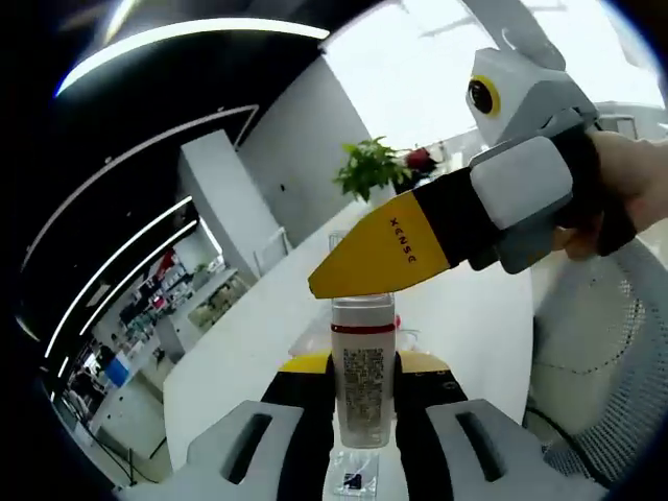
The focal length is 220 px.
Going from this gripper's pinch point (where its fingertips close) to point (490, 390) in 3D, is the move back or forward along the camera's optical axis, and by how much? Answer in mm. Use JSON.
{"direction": "forward", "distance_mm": 58}

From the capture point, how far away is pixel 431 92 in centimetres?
159.5

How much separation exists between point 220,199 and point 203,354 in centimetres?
215.4

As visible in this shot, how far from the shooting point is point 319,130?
2.320 meters

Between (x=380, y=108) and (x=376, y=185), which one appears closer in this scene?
(x=376, y=185)

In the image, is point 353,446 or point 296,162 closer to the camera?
point 353,446

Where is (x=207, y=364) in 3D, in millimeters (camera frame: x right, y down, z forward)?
(-510, 369, 563)

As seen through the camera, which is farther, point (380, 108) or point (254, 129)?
point (254, 129)

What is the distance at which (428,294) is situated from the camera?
388mm

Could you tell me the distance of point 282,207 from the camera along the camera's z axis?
323.5 cm

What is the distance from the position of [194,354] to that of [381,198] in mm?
1098

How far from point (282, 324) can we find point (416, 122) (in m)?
2.145

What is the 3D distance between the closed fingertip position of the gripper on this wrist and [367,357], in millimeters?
37

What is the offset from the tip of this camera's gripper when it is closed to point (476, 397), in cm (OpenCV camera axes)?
(13.9, 10.9, 6.2)

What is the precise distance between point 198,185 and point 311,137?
1.497m

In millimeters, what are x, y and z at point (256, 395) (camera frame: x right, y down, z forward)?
(-205, 284, 356)

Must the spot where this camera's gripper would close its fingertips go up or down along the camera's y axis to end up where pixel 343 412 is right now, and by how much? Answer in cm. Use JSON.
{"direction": "down", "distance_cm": 2.6}

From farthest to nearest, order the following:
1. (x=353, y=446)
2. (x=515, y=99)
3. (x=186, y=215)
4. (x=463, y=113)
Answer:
(x=186, y=215)
(x=463, y=113)
(x=353, y=446)
(x=515, y=99)

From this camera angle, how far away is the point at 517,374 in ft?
0.579

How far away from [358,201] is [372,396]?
1.572 meters

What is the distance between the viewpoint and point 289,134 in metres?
2.492

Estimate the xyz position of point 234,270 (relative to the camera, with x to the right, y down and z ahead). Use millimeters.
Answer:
(-1338, 153, 2169)

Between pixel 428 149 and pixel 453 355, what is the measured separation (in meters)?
1.544

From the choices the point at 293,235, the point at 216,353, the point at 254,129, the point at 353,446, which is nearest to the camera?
the point at 353,446

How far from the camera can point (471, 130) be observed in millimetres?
1643

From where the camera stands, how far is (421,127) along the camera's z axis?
186.4 cm

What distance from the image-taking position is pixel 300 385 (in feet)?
0.248
